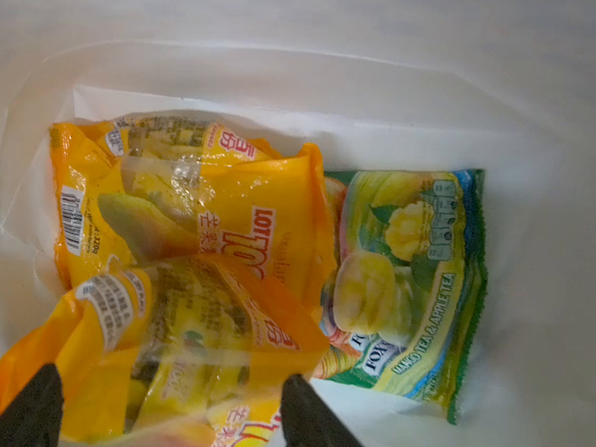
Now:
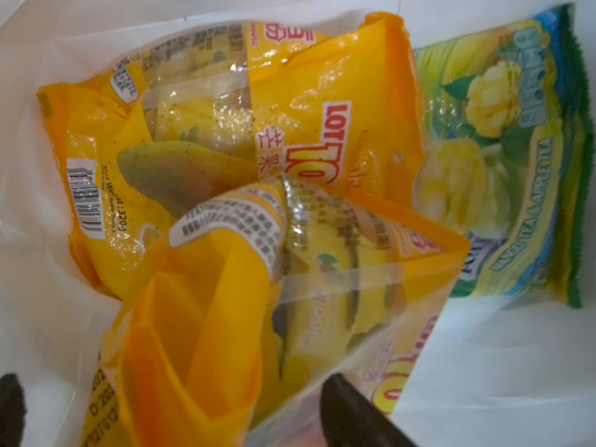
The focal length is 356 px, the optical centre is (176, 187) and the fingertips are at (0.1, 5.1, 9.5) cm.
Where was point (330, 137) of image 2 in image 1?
[258, 232]
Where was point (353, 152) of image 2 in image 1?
[279, 246]
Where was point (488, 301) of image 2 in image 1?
[389, 400]
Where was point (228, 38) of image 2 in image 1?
[192, 135]
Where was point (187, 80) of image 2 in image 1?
[155, 158]
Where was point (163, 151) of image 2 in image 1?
[132, 203]
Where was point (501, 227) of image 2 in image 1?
[403, 336]
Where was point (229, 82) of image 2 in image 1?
[185, 170]
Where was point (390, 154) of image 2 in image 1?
[313, 254]
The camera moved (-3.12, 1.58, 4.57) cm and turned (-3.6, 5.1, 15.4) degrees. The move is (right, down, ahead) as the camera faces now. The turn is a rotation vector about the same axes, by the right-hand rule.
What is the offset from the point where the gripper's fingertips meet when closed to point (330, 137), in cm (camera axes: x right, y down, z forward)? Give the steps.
Match in image 1: (258, 232)
Lens distortion: small
With the camera's turn undone = (258, 232) rotated by (3.6, -5.1, -15.4) degrees = (231, 190)
Shift in x = 231 - 330 = -99 px
Pixels from centre = 231 - 176 = 55 px
Depth = (focal length · move right - pixels from centre · move ahead) / shift = (356 · (-3.12) - 55 · 4.57) / (-99) = (-1110.72 - 251.35) / (-99) = -1362.07 / (-99) = 13.8 cm
Right of the camera = (x - centre x) · depth / focal length = (330 - 176) · 13.8 / 356 = 6.0 cm
Down from the camera = (y - centre y) · depth / focal length = (137 - 187) · 13.8 / 356 = -1.9 cm
Offset = (right, down, depth) - fingertips = (6.0, -1.9, 13.8) - (0.1, 5.1, 9.5) = (5.9, -7.0, 4.3) cm
If I closed now, would that point be between the fingertips? no
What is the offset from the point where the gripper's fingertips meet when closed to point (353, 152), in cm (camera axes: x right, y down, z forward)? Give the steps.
Match in image 1: (279, 246)
Lens distortion: small
With the camera's turn undone = (279, 246) rotated by (3.6, -5.1, -15.4) degrees = (254, 198)
Shift in x = 254 - 353 = -99 px
Pixels from centre = 254 - 176 = 78 px
Depth = (focal length · move right - pixels from centre · move ahead) / shift = (356 · (-3.12) - 78 · 4.57) / (-99) = (-1110.72 - 356.46) / (-99) = -1467.18 / (-99) = 14.8 cm
Right of the camera = (x - centre x) · depth / focal length = (353 - 176) · 14.8 / 356 = 7.4 cm
Down from the camera = (y - centre y) · depth / focal length = (152 - 187) · 14.8 / 356 = -1.5 cm
Offset = (right, down, depth) - fingertips = (7.4, -1.5, 14.8) - (0.1, 5.1, 9.5) = (7.3, -6.6, 5.3) cm
If I closed now, would that point be between the fingertips? no
